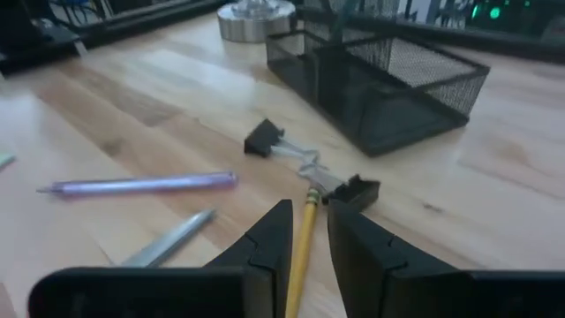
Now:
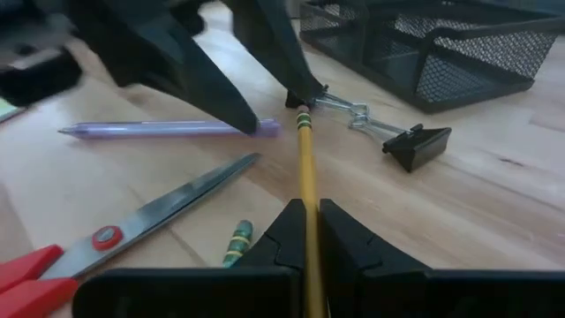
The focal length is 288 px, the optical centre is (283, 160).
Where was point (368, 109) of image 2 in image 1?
[317, 154]
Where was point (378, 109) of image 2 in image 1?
[326, 153]
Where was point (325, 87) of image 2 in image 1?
[281, 131]
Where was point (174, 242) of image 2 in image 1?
hidden
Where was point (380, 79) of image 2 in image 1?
[333, 119]
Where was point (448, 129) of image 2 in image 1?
[379, 182]
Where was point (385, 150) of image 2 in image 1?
[325, 201]
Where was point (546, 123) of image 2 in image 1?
[472, 163]
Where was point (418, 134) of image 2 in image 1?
[354, 186]
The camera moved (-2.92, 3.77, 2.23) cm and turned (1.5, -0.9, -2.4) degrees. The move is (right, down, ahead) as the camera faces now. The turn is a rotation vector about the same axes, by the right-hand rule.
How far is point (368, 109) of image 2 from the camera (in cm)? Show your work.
Same point in image 1: (317, 154)
Lens distortion: small
Corrected for the turn = (317, 154) rotated by (-1.5, 0.9, 2.4) degrees = (322, 163)
Disparity in y = 163 - 109 = 54 px
Pixels from centre = 163 - 160 = 3 px
Depth = (focal length * move down - pixels from centre * move ahead) / disparity = (288 * 3.77 - 3 * 2.23) / 54 = (1085.76 - 6.69) / 54 = 1079.07 / 54 = 20.0 cm
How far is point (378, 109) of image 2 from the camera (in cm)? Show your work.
Same point in image 1: (326, 153)
Lens distortion: small
Corrected for the turn = (326, 153) rotated by (-1.5, 0.9, 2.4) degrees = (331, 162)
Disparity in y = 162 - 109 = 53 px
Pixels from centre = 162 - 160 = 2 px
Depth = (focal length * move down - pixels from centre * move ahead) / disparity = (288 * 3.77 - 2 * 2.23) / 53 = (1085.76 - 4.46) / 53 = 1081.3 / 53 = 20.4 cm
